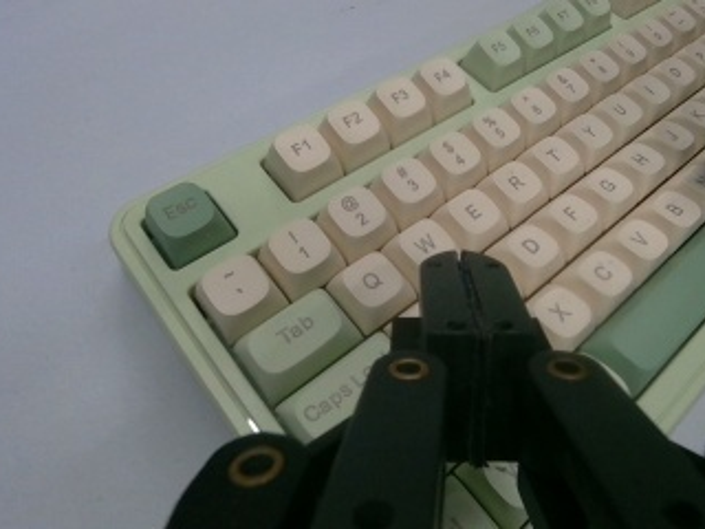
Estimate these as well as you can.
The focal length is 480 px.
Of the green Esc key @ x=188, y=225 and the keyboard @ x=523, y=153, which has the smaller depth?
green Esc key

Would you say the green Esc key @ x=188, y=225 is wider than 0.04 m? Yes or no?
no

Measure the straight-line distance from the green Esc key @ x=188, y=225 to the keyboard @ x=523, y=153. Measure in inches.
4.1

